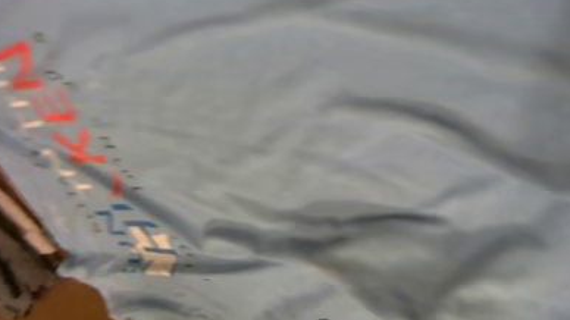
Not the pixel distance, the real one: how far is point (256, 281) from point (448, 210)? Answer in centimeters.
21.7
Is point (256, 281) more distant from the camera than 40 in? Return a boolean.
False
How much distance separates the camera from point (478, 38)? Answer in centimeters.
20.7
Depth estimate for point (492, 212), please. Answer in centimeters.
25.1
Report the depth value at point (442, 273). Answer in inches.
11.6
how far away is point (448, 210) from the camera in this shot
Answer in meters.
0.268
